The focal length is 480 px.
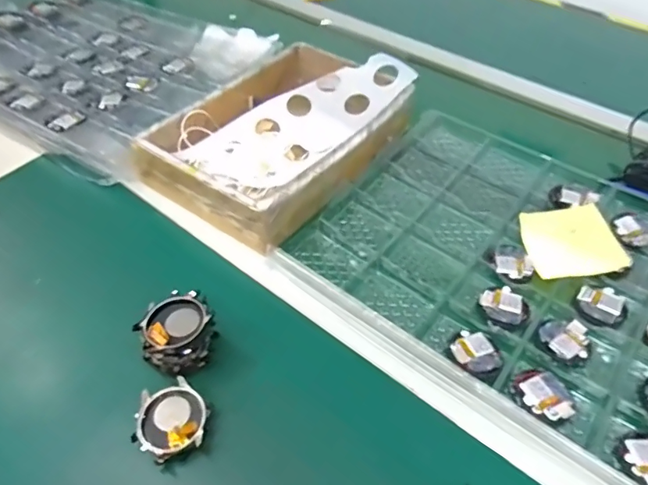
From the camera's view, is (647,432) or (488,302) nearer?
(647,432)

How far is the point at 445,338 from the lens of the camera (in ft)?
1.293

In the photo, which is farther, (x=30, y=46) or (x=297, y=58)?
(x=30, y=46)

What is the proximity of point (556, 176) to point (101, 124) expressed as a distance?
0.523m

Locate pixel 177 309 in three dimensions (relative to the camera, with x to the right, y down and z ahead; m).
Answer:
(-0.111, 0.051, 0.367)

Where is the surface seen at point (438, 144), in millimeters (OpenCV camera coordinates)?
(135, -116, 570)

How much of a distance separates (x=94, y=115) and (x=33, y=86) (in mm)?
121

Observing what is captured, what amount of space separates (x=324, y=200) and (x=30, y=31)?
0.614 m

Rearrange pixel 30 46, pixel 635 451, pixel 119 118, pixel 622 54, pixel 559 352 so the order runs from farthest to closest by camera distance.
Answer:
pixel 622 54 > pixel 30 46 > pixel 119 118 > pixel 559 352 > pixel 635 451

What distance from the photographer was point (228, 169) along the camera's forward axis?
0.516m

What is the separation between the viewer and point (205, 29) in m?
0.791

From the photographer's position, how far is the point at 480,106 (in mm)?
673

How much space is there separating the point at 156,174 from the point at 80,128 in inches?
5.59

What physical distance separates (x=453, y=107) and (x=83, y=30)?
598 millimetres

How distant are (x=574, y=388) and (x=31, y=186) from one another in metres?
0.563

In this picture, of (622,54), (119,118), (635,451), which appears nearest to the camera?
(635,451)

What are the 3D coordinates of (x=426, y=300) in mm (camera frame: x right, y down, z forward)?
(90, 51, 421)

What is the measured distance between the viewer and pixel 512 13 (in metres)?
0.937

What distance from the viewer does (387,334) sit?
39.7cm

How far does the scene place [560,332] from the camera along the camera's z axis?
40.2cm

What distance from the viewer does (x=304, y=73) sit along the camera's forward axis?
2.138 ft

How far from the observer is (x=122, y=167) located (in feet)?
1.712

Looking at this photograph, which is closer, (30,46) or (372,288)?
(372,288)
